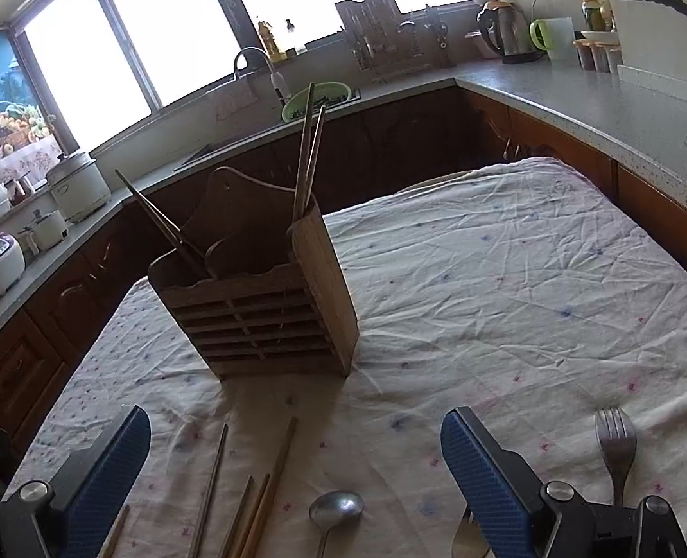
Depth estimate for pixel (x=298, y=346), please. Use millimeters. approx. 326 millimetres
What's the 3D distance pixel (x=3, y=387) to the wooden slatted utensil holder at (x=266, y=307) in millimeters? approx. 1024 millimetres
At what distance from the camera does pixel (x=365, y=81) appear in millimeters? approx. 1660 millimetres
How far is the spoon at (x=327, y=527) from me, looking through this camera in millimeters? approx. 217 millimetres
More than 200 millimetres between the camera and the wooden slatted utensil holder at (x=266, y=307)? yep
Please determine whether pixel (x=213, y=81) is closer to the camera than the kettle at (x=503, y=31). nope
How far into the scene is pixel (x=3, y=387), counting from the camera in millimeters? approx. 764 millimetres
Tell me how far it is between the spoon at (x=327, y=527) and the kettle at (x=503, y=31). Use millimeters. approx. 1553 millimetres
